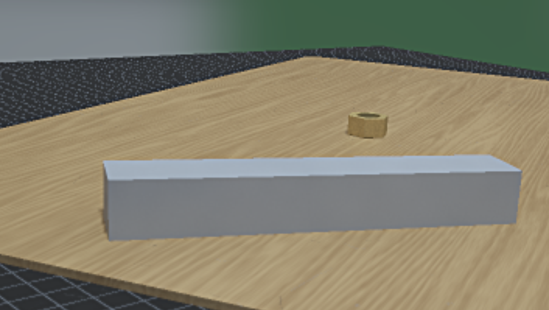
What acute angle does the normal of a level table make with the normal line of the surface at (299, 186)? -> 90°
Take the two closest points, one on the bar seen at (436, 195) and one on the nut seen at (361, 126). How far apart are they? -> 11.9 cm
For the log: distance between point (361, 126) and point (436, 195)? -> 14.7 cm
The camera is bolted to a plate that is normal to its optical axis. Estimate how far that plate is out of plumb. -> 13°
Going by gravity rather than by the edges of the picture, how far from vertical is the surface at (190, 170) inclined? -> 89°
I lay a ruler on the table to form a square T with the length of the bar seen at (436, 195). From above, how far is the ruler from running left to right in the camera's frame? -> 75°
